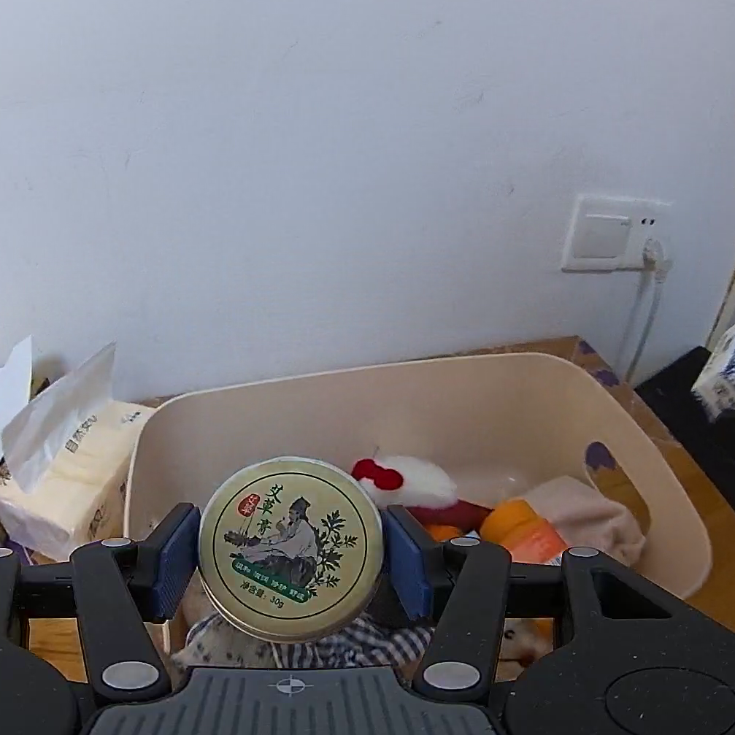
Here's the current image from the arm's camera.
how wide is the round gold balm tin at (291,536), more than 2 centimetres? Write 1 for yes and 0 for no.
1

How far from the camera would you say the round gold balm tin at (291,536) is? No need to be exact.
13 centimetres

